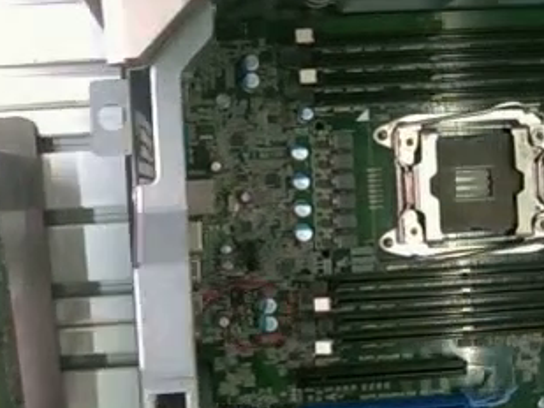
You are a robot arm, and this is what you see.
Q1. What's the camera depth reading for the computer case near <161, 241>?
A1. 21.3 cm

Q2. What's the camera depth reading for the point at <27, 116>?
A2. 36.7 cm

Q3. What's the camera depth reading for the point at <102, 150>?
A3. 22.0 cm

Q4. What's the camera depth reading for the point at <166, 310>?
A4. 20.7 cm

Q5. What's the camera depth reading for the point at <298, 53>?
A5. 35.4 cm

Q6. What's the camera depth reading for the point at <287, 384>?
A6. 36.4 cm

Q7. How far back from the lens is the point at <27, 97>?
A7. 36.7 cm

